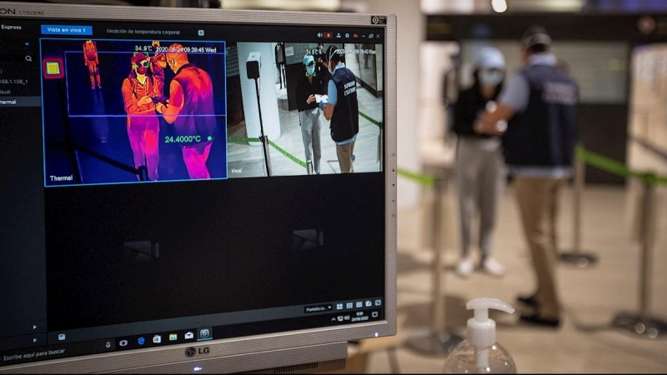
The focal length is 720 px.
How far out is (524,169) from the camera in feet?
14.7

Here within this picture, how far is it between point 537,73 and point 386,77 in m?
3.21

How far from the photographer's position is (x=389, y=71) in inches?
56.0

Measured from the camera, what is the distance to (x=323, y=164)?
4.64 ft

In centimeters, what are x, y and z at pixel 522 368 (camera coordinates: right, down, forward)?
(101, 97, 383)

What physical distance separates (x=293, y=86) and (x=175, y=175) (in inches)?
11.1

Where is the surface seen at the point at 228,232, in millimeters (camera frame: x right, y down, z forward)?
(-202, 87, 1374)

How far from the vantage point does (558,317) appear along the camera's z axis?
4.61 metres

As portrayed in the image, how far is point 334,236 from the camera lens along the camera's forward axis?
143 centimetres

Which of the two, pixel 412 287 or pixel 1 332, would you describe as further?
pixel 412 287

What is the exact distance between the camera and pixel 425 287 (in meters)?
5.65

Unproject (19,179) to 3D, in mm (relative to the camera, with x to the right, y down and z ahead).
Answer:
(-548, -14, 1254)

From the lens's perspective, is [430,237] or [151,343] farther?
[430,237]

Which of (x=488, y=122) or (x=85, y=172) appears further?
(x=488, y=122)

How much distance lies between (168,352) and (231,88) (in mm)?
510

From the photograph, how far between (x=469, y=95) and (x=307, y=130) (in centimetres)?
453

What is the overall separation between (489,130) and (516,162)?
38 centimetres

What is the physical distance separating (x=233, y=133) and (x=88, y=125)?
0.26m

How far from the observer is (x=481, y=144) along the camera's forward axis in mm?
5715

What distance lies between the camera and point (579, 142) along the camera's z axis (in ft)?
35.6

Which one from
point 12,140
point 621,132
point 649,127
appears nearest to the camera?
point 12,140

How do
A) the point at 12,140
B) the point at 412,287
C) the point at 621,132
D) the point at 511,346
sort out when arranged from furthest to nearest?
the point at 621,132 > the point at 412,287 > the point at 511,346 > the point at 12,140

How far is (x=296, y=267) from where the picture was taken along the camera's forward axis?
1.41 meters
